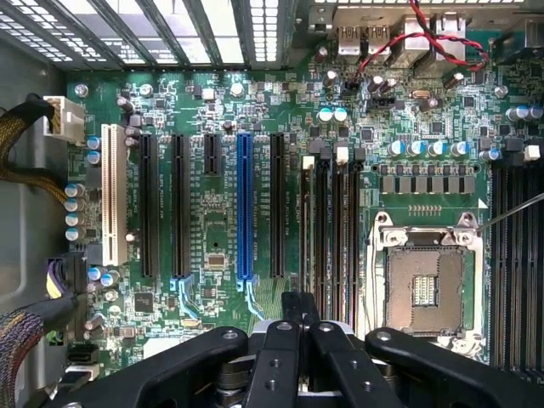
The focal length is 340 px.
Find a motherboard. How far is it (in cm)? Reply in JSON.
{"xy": [229, 190], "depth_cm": 21.6}
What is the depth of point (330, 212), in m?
0.21
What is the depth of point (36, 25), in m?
0.16
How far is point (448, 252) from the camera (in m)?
0.21
